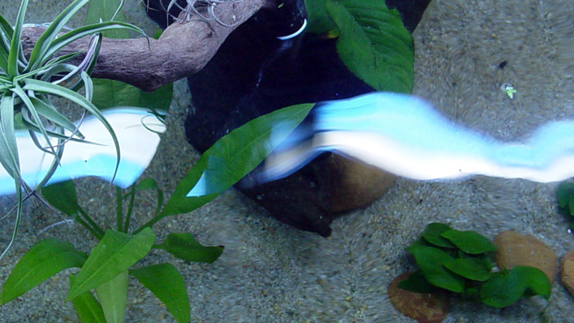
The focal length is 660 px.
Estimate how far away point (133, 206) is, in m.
0.616
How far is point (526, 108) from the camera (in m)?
0.665
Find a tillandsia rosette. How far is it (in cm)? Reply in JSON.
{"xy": [3, 78], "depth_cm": 42.0}
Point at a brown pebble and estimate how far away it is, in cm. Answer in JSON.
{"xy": [418, 303], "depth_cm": 56.0}
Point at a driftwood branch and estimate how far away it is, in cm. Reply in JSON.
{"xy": [194, 29], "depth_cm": 49.1}
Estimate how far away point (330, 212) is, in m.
0.598
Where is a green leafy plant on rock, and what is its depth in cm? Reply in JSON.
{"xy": [468, 269], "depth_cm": 55.1}
